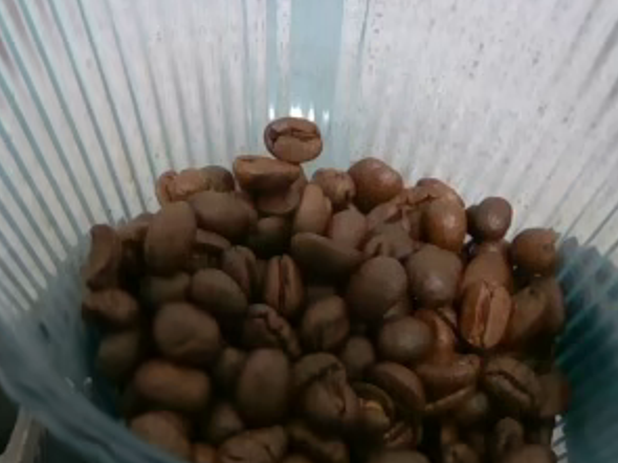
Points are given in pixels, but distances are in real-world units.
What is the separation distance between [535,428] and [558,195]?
45mm

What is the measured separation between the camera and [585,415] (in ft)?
0.352

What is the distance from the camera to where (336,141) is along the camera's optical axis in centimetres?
14.8

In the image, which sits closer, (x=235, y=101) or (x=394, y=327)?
(x=394, y=327)

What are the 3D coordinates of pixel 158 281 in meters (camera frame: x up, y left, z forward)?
(-0.008, 0.025, 0.109)

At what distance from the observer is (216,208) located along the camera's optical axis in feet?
0.377

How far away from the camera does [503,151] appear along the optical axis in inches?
5.31

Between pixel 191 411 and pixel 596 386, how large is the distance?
0.063 metres

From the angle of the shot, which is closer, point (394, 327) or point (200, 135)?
point (394, 327)

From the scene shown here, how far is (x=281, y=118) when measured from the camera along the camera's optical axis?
0.139 metres

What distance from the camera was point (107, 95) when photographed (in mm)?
116

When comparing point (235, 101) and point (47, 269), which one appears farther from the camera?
point (235, 101)

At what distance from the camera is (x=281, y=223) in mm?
118

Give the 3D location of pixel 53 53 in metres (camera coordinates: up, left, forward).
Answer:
(0.027, 0.039, 0.103)

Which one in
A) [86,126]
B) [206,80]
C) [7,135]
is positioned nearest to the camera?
[7,135]

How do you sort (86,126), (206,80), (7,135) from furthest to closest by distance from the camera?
(206,80), (86,126), (7,135)

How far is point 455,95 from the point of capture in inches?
5.38

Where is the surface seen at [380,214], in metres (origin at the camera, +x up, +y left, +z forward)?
(0.003, -0.012, 0.120)

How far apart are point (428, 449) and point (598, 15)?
0.075 m

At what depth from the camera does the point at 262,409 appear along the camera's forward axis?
3.83 inches

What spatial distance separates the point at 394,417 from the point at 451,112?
0.218 ft

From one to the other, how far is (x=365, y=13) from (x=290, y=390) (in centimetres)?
7.4
